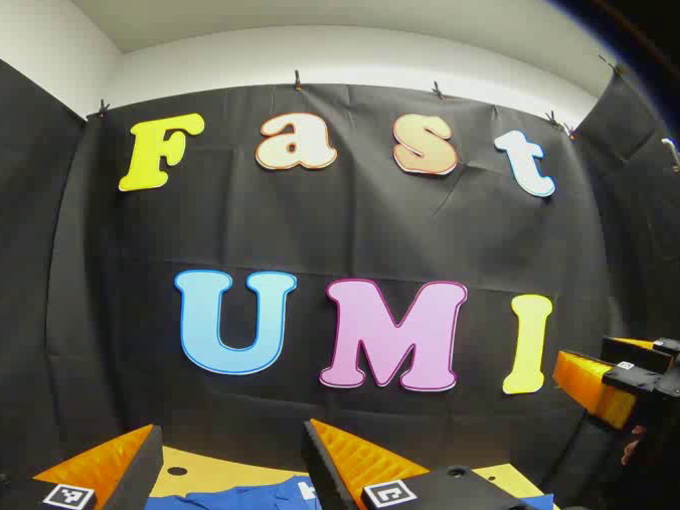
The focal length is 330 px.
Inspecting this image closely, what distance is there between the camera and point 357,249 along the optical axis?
33.45 inches

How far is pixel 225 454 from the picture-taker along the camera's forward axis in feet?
2.417

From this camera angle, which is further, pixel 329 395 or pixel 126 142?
pixel 126 142

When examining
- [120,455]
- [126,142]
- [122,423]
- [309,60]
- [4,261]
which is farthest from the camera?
[309,60]

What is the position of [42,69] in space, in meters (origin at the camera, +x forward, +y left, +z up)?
(0.769, 1.202, 1.086)

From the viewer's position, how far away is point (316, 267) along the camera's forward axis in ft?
2.764

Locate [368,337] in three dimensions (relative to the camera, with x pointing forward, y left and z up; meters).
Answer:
(0.790, -0.080, -0.229)

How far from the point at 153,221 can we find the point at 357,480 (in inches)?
39.10

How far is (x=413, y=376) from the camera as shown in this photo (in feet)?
2.496

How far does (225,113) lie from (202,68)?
1.721 ft

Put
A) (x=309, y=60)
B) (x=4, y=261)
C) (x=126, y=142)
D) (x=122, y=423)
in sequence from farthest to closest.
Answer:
(x=309, y=60) > (x=126, y=142) > (x=122, y=423) > (x=4, y=261)

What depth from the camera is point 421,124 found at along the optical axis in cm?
97.1

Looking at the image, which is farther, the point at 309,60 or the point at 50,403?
the point at 309,60

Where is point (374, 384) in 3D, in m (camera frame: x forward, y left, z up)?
(0.766, -0.109, -0.365)

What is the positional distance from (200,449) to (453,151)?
4.258ft

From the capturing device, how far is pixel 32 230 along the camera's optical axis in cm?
65.5

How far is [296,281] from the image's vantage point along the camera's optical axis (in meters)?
0.833

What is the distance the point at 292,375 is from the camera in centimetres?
77.8

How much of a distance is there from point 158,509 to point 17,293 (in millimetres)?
803

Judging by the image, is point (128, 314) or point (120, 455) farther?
point (128, 314)

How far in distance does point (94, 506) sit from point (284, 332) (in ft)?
2.569

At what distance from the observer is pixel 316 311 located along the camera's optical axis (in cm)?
81.5

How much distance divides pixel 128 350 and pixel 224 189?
64.7 cm
